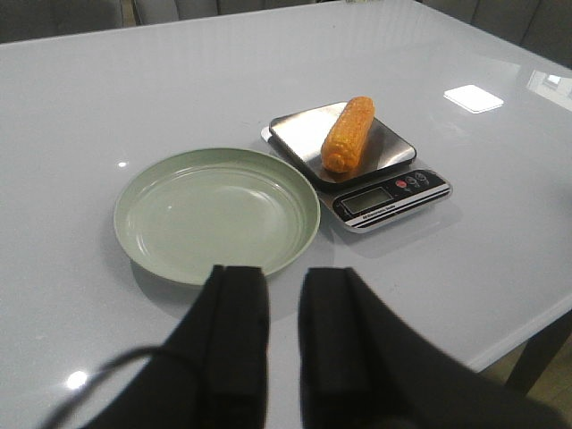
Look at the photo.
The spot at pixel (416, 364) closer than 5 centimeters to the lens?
No.
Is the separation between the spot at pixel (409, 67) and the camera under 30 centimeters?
No.
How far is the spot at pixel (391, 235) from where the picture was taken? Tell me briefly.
From where the picture was taken, the spot at pixel (391, 235) is about 45.8 centimeters away.
